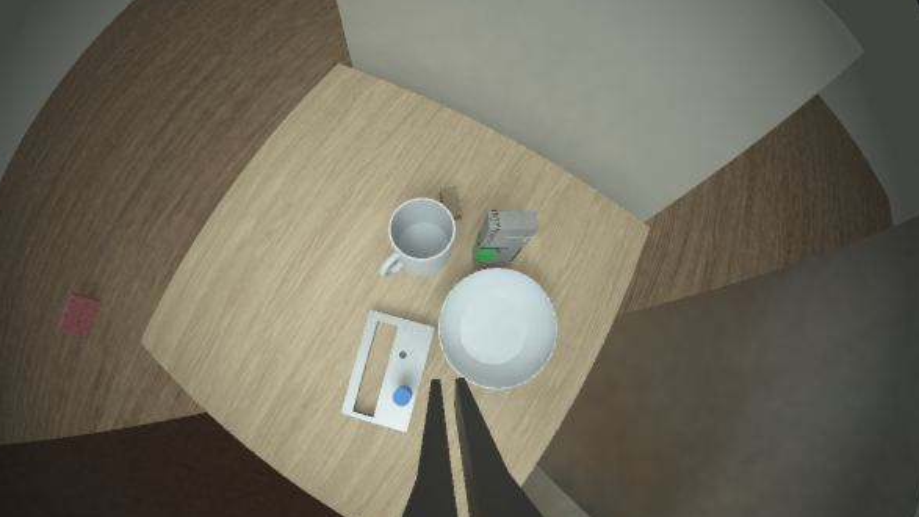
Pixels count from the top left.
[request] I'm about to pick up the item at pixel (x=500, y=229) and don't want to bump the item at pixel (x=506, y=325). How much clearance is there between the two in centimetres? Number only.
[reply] 1.8
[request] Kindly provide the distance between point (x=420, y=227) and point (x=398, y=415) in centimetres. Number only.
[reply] 29.5
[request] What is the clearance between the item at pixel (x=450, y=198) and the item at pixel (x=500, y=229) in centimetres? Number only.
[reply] 5.5
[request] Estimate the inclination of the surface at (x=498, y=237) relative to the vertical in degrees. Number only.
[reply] 0
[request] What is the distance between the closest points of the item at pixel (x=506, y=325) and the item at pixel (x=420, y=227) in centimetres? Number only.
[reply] 3.9
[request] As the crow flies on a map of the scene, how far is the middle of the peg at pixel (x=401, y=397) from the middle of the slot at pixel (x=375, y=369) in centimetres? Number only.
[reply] 5.5
